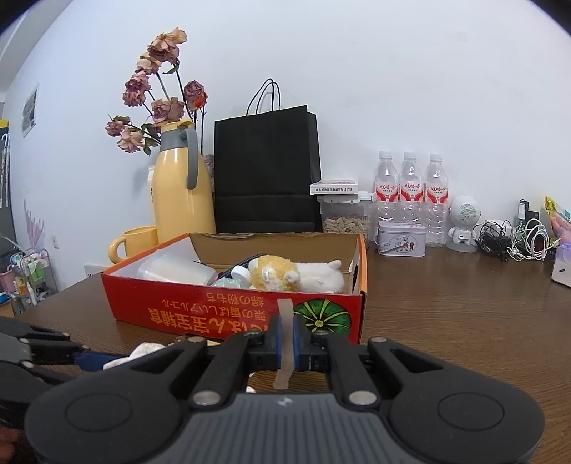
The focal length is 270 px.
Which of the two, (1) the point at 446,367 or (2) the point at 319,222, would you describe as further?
(2) the point at 319,222

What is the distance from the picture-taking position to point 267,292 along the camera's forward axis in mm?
230

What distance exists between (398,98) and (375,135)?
0.123 metres

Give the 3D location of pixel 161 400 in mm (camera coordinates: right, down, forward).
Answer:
(-29, 33, 50)

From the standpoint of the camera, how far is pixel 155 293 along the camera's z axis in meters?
0.268

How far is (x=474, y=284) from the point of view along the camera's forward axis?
1.191ft

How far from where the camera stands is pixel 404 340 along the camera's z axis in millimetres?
255

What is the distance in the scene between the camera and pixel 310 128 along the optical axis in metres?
0.532

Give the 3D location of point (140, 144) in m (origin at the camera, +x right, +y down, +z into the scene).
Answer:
(-0.384, -0.296, 0.578)

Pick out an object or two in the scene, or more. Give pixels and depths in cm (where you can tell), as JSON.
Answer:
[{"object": "plush toy", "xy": [296, 275], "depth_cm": 27.4}, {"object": "white-capped bottle", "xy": [239, 274], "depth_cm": 30.6}, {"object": "clear cup", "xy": [171, 271]}, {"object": "tin", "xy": [401, 239], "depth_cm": 51.4}]

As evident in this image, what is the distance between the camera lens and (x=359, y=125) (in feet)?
1.939

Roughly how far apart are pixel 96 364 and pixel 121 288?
0.128m

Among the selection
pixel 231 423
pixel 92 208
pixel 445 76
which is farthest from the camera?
pixel 92 208

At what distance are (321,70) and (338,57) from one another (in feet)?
0.197

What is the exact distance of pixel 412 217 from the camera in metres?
0.568

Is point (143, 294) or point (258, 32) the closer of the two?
point (143, 294)

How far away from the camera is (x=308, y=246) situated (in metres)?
0.444

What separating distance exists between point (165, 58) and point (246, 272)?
49.2 centimetres
